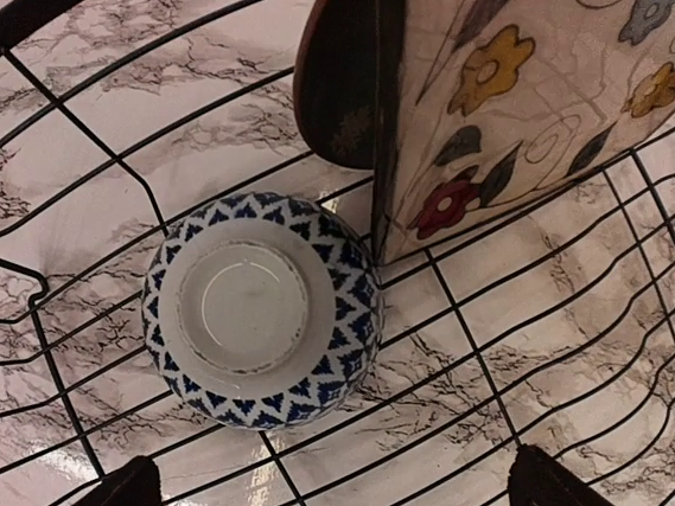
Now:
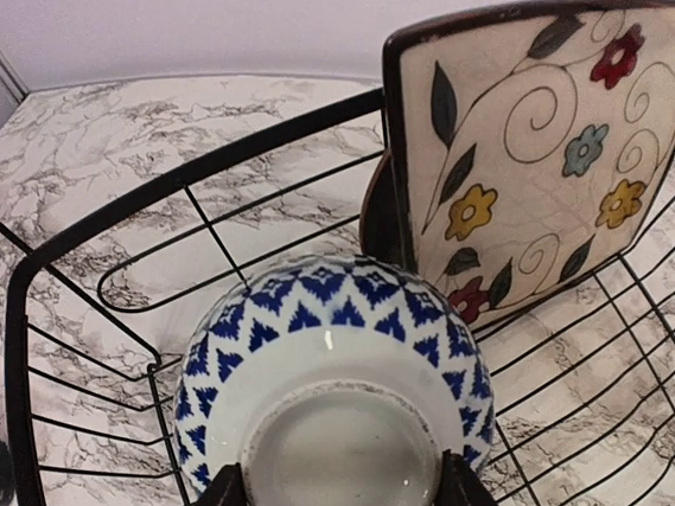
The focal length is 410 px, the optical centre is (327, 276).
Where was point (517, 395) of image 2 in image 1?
[503, 315]
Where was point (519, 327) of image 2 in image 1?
[511, 230]
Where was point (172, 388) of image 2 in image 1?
[65, 319]
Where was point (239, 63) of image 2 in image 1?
out of view
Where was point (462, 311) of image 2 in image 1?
[442, 210]
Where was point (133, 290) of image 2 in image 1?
[10, 196]
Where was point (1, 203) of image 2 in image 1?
out of view
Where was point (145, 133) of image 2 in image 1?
out of view
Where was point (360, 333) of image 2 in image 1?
moved
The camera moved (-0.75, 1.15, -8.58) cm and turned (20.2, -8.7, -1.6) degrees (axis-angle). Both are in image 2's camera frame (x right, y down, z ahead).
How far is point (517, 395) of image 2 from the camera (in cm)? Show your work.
Match in image 1: (503, 315)
Lens distortion: too large to triangulate
Depth ≈ 26.7 cm
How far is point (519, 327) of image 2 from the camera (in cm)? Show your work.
Match in image 1: (511, 230)
Lens distortion: too large to triangulate
Depth ≈ 29.0 cm
